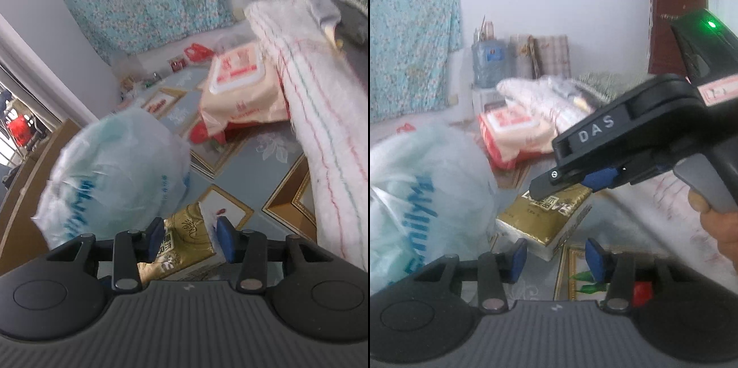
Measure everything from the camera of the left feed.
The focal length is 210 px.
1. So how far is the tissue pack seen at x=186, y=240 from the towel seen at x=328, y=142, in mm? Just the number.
117
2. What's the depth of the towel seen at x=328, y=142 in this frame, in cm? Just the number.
12.0
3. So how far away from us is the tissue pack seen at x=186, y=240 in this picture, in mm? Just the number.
124
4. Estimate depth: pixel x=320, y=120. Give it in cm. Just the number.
13.0
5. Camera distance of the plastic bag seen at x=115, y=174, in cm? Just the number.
20.0
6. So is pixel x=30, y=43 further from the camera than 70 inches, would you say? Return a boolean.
false
